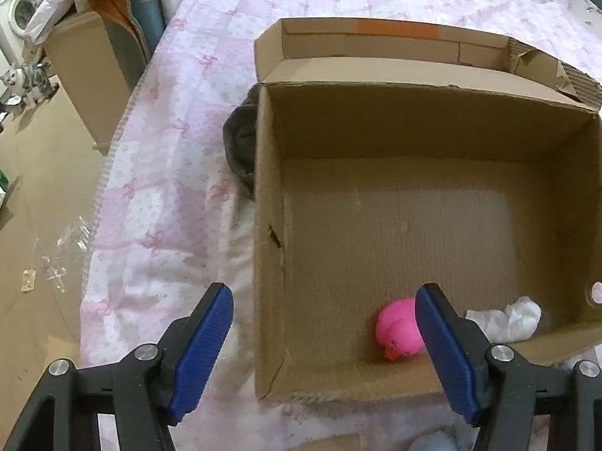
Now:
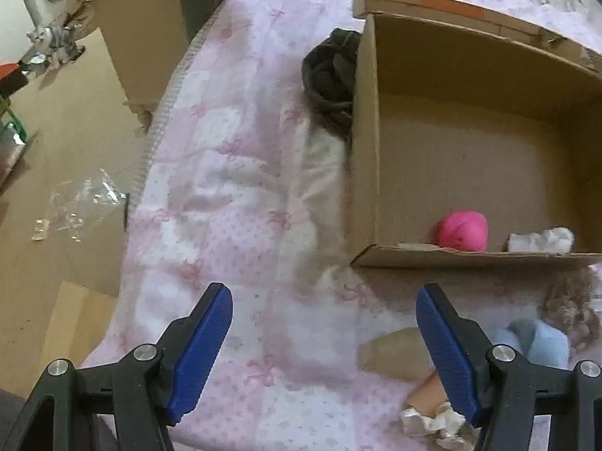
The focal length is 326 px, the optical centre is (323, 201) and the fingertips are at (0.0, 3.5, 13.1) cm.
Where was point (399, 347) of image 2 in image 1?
out of view
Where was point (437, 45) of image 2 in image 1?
[357, 106]
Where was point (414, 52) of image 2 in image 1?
[330, 118]
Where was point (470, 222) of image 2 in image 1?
[406, 318]
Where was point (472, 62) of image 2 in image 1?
[409, 117]
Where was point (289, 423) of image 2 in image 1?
out of view
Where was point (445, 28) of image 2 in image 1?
[360, 87]
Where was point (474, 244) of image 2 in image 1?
[408, 348]
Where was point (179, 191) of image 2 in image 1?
[115, 285]
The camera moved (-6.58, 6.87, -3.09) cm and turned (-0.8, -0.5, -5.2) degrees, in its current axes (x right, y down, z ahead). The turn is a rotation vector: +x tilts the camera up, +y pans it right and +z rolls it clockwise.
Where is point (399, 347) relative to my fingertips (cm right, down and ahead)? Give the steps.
Match in image 1: out of view, so can't triangulate
Depth by eye ≈ 20.7 cm
Right of the camera ≈ 5.3 cm
Down from the camera ≈ 10.3 cm
From the fingertips = (right, down, depth) - fingertips = (5.3, 10.3, 20.7) - (0.0, 3.5, 13.1) = (5.3, 6.8, 7.6) cm
If I closed now, would that point be between the fingertips? no
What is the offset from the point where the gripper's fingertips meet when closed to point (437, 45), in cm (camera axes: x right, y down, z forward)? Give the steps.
Match in image 1: (357, 106)
Lens distortion: too large to triangulate
Depth by eye ≈ 24.5 cm
Right of the camera ≈ 9.8 cm
Down from the camera ≈ -13.4 cm
From the fingertips = (right, down, depth) - fingertips = (9.8, -13.4, 24.5) - (0.0, 3.5, 13.1) = (9.8, -16.9, 11.4) cm
If I closed now, would that point be between the fingertips? no
